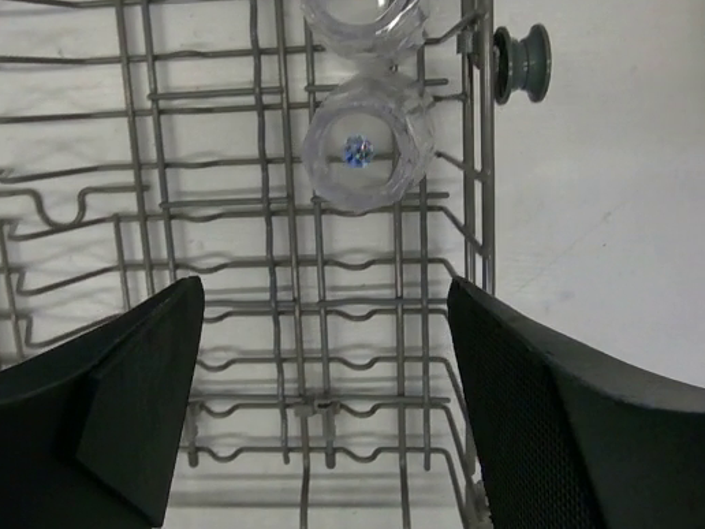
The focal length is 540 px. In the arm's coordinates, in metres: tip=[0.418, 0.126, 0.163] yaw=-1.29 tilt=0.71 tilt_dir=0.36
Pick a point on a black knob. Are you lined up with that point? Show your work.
Black knob: pixel (523, 60)
Going straight down, the gripper lands at: (342, 197)
Error right in the image ≈ 0.069 m
Error up in the image ≈ 0.063 m
Image right, in the arm's axes = (cos(yaw), sin(yaw)) = (cos(-1.29), sin(-1.29)) = (0.277, -0.961)
Image up, in the arm's axes = (-sin(yaw), cos(yaw)) = (0.961, 0.277)
Move = error right * image right + error up * image up = 0.069 * (0.277, -0.961) + 0.063 * (0.961, 0.277) = (0.080, -0.049) m
Target = tip + move = (0.418, 0.126) + (0.080, -0.049) = (0.498, 0.077) m
Distance to move = sqrt(0.080^2 + (-0.049)^2) = 0.094 m
Lined up (within 0.02 m)? 0.094 >= 0.02, so no
